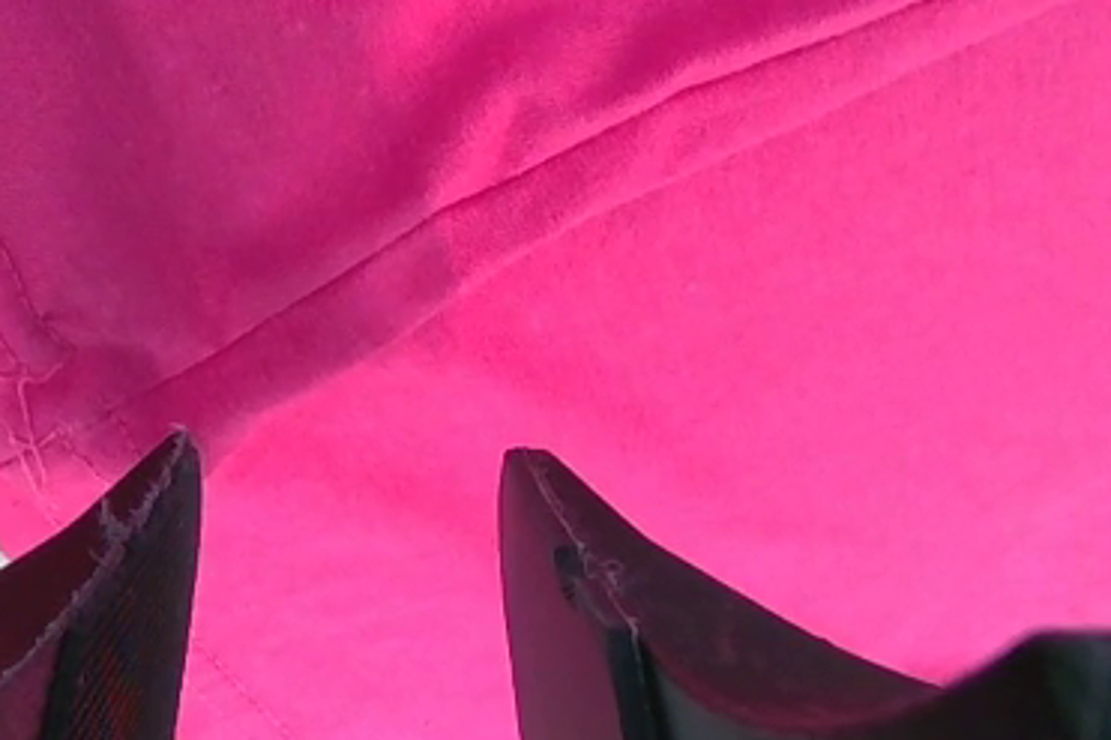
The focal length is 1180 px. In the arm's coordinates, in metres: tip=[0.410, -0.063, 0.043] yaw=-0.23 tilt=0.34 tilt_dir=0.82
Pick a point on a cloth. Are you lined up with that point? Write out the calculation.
Cloth: pixel (729, 49)
Spot straight below the gripper: (329, 358)
Error right in the image ≈ 0.054 m
Error up in the image ≈ 0.041 m
Image right, in the arm's axes = (cos(yaw), sin(yaw)) = (cos(-0.23), sin(-0.23)) = (0.974, -0.228)
Image up, in the arm's axes = (-sin(yaw), cos(yaw)) = (0.228, 0.974)
Move = error right * image right + error up * image up = 0.054 * (0.974, -0.228) + 0.041 * (0.228, 0.974) = (0.062, 0.028) m
New position = tip + move = (0.410, -0.063) + (0.062, 0.028) = (0.472, -0.035) m
Distance to move = sqrt(0.062^2 + 0.028^2) = 0.068 m
Lined up (within 0.02 m)? 0.068 >= 0.02, so no
